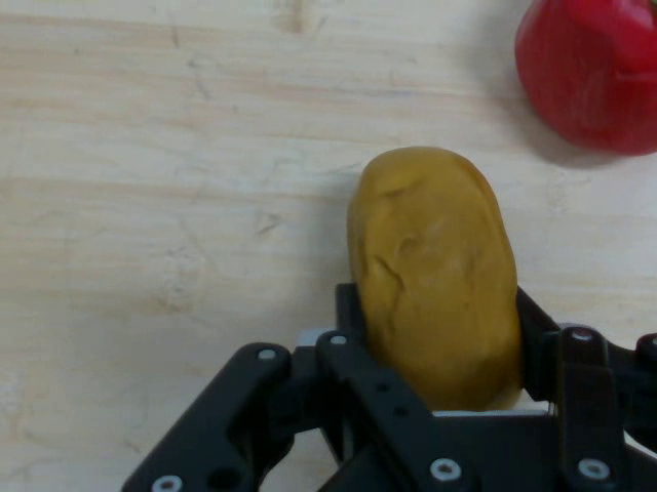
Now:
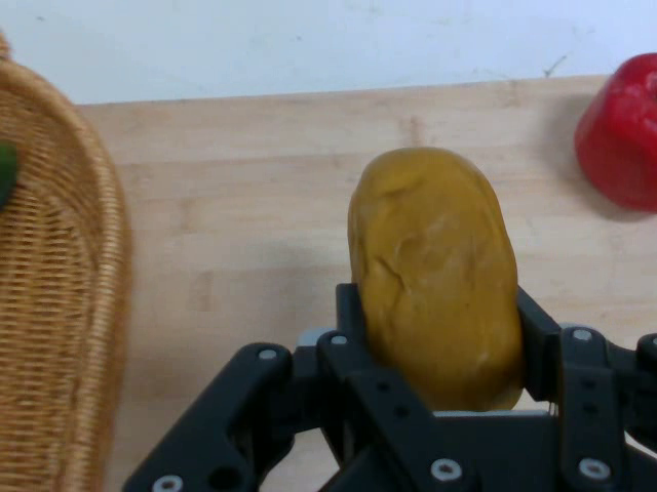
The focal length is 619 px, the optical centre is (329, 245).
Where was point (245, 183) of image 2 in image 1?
[35, 53]
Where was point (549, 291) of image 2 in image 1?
hidden
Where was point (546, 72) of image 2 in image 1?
out of view
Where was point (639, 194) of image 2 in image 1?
[596, 121]
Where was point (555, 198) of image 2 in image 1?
[480, 124]
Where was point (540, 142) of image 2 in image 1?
[470, 45]
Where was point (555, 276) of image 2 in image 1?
hidden
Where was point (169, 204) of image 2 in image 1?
out of view
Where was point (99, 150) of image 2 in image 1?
out of view
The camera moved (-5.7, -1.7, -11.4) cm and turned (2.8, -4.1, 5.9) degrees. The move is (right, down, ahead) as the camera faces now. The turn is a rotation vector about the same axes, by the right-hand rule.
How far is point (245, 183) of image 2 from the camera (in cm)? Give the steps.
Match in image 1: (35, 53)
Lens distortion: small
Without the rotation = (35, 53) rotated by (-2.8, 4.1, -5.9) degrees = (75, 119)
Shift in x = 75 - 245 = -170 px
Pixels from centre = 75 - 329 = -254 px
Depth = (focal length · move right - pixels from centre · move ahead) / shift = (619 · (-5.7) - (-254) · (-11.4)) / (-170) = (-3528.3 - 2895.6) / (-170) = -6423.9 / (-170) = 37.8 cm
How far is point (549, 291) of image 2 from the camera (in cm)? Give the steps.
Match in image 1: hidden, so can't triangulate
Depth by eye ≈ 34.8 cm
